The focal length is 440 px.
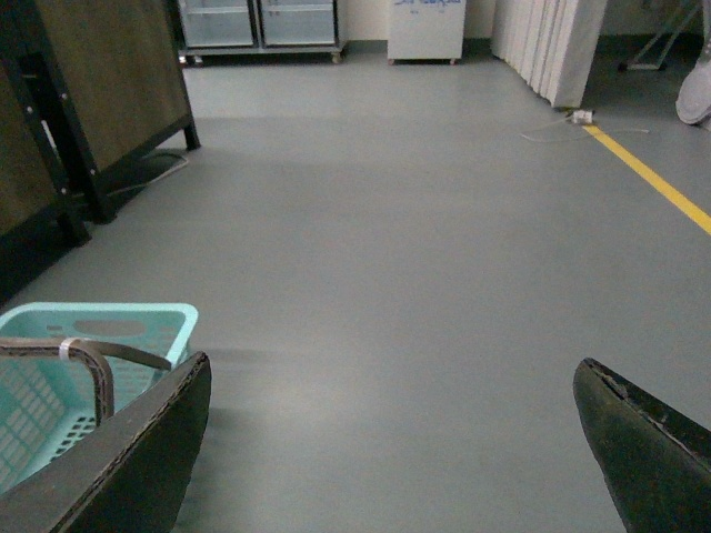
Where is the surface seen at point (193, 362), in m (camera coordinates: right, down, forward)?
(-0.033, 0.019, 0.091)

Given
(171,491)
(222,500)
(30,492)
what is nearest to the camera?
(30,492)

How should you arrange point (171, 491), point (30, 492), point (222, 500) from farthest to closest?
point (222, 500)
point (171, 491)
point (30, 492)

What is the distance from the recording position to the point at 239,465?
2.200ft

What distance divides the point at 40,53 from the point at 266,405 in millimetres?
1037

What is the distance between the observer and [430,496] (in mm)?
613

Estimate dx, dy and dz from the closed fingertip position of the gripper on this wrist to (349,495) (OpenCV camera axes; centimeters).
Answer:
(-1.7, 29.9, 53.0)

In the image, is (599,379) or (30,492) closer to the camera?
(30,492)

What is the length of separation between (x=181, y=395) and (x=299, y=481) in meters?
0.64

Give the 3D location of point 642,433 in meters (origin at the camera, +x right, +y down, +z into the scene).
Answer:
(0.051, 0.029, 0.078)

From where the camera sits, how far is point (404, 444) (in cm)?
69.1

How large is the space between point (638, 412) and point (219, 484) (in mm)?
680

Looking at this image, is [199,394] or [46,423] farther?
[46,423]

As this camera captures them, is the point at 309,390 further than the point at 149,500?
Yes

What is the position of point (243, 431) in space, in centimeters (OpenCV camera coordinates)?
(-18.3, 26.1, 72.0)

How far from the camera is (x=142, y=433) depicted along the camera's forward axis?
0.237 feet

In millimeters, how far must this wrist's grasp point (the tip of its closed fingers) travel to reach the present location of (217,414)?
715

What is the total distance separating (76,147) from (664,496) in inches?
57.44

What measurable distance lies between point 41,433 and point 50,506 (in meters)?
0.77

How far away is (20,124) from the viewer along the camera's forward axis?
1039 millimetres

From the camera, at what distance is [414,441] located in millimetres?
695

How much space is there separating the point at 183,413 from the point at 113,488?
0.065 ft

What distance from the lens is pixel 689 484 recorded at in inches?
2.71

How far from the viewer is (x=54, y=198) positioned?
115.1 centimetres

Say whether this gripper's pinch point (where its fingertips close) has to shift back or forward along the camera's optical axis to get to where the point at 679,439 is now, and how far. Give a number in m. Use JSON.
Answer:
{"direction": "back", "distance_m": 0.028}

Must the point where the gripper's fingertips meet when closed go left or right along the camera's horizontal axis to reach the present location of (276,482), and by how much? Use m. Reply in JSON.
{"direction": "left", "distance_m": 0.125}

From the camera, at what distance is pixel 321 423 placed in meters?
0.73
